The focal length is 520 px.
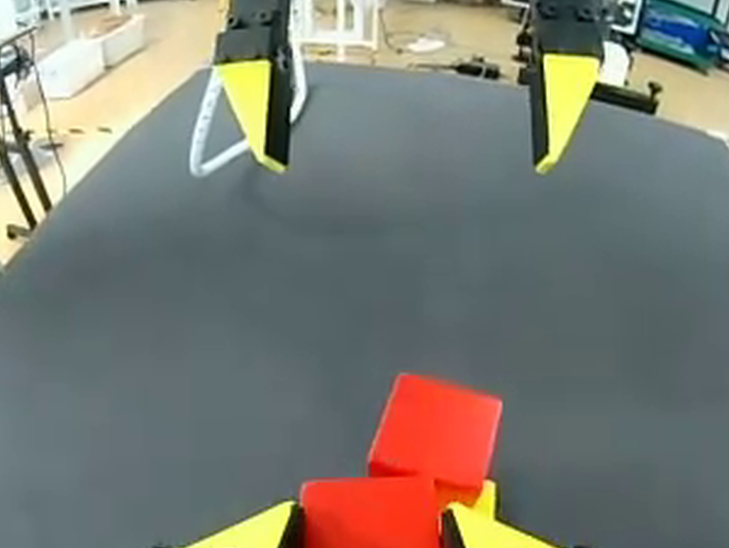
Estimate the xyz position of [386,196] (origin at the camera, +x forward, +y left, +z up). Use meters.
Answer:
(0.402, -0.017, 0.061)

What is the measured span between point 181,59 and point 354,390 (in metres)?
2.924

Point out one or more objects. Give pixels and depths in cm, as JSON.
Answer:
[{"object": "red cube", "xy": [366, 539], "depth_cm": 9.2}]

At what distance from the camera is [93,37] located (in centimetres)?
251.0

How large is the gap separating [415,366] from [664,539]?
16.9 centimetres

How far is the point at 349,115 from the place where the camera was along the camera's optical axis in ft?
1.636

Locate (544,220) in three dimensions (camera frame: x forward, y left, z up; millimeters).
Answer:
(383, -139, 43)

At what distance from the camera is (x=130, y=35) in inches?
107.72

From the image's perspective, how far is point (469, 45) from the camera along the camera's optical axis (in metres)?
2.805

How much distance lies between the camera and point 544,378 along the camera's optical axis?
27.9cm

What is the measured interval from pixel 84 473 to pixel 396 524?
217 mm

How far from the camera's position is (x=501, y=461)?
0.244 m

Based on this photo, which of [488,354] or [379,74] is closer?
[488,354]

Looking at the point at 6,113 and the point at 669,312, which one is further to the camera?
the point at 6,113

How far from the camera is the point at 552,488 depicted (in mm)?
231

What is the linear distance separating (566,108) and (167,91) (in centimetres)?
260.0

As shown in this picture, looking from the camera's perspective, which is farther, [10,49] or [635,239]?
[10,49]

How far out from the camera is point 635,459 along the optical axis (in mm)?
239
